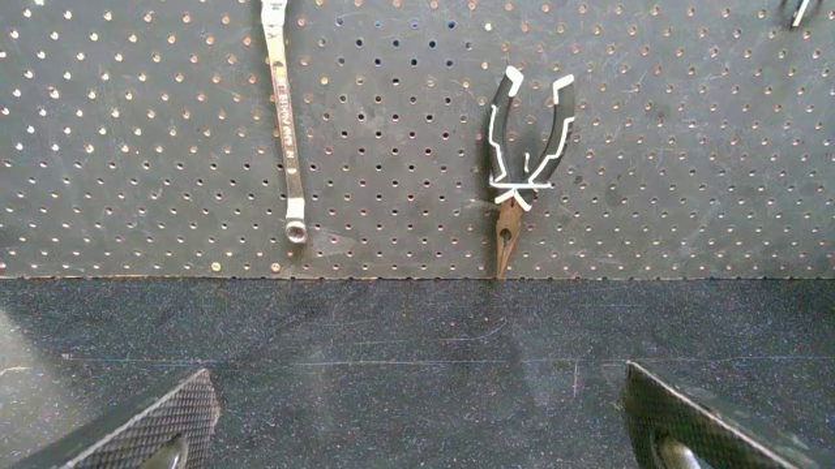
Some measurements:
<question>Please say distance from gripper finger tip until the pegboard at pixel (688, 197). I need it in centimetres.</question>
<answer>about 35.7 centimeters</answer>
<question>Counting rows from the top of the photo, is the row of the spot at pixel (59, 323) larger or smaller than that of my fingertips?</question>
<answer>smaller</answer>
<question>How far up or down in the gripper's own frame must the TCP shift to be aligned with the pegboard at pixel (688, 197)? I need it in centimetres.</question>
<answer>5.5 centimeters down</answer>
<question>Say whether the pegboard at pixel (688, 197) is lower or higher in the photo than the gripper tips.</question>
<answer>higher</answer>
